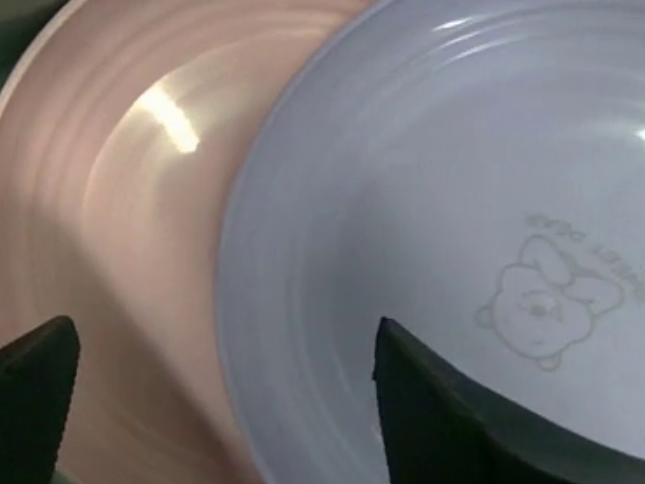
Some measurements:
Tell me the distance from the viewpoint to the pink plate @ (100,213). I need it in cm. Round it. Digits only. 21
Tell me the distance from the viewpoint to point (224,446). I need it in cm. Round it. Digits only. 22
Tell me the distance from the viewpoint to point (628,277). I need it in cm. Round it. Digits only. 21
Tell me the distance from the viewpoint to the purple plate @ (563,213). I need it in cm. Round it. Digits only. 21
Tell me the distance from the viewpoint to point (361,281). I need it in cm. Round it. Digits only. 21
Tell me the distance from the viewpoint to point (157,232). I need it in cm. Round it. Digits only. 21
